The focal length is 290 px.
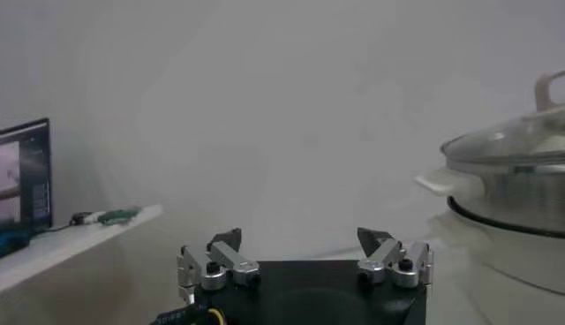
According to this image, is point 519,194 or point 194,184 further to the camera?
point 194,184

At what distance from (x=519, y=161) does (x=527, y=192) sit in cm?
2.8

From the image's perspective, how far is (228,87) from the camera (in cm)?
64.8

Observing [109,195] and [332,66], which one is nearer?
[332,66]

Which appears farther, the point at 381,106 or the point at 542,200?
the point at 381,106

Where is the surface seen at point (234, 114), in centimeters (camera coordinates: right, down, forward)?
(-11.5, -11.5, 65.5)

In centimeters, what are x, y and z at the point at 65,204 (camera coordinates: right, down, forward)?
(-56.8, 10.1, 74.3)

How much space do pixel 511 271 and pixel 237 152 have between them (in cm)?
52.7

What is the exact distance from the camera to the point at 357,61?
0.602m

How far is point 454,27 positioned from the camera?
22.31 inches

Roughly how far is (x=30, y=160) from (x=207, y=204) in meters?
0.402

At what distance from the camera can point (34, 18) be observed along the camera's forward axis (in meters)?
0.681

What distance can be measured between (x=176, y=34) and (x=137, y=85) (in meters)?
0.150

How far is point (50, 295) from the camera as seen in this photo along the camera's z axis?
0.802 metres

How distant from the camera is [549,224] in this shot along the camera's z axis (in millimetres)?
242

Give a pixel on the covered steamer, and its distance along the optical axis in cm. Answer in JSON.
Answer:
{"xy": [511, 191], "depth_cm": 26.0}

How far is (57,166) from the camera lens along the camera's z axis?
28.71 inches

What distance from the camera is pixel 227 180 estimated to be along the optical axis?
0.682m
